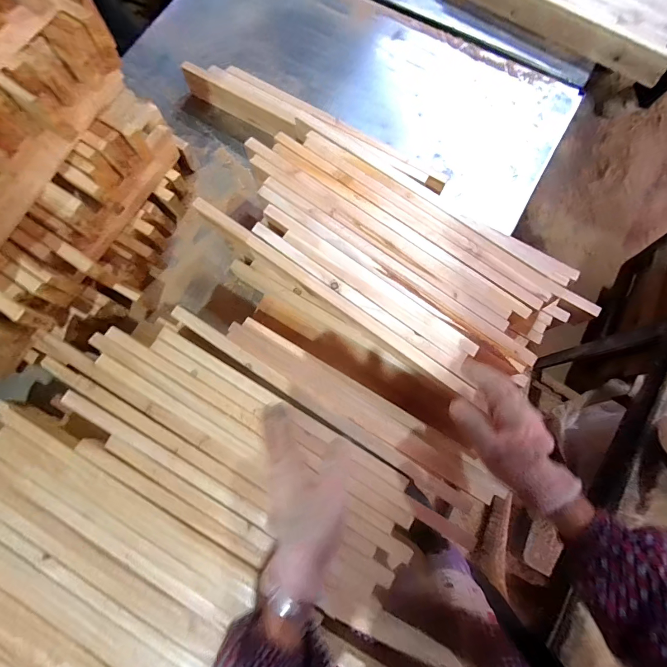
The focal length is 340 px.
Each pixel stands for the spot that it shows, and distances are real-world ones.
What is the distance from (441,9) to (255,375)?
2.884 ft

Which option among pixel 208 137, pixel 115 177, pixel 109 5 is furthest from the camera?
pixel 109 5

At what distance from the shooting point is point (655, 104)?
1.44 metres

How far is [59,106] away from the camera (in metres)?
0.44

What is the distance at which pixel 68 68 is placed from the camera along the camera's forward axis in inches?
17.08

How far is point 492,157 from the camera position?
0.71m

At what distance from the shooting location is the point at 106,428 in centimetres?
46.9

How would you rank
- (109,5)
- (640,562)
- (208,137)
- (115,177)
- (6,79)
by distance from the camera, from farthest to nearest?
(109,5) > (208,137) > (115,177) > (6,79) > (640,562)

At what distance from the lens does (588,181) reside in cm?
138.5

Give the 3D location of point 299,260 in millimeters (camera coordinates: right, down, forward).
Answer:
(-51, -110, 524)

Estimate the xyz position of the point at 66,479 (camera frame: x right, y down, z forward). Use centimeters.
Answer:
(-35.4, 19.4, 45.4)

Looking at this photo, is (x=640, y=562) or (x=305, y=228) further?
(x=305, y=228)

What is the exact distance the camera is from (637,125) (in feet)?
4.68

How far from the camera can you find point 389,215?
0.54 metres

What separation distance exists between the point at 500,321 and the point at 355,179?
1.039 ft

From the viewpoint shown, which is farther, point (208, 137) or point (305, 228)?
point (208, 137)

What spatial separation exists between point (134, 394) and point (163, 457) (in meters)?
0.10

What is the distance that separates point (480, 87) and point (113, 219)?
0.77m

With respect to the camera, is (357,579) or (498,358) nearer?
(357,579)

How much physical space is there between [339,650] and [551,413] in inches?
34.03

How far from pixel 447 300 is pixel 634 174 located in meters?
1.48

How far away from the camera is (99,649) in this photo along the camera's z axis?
403mm

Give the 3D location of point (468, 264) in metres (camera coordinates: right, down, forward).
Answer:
(0.206, -0.105, 0.524)
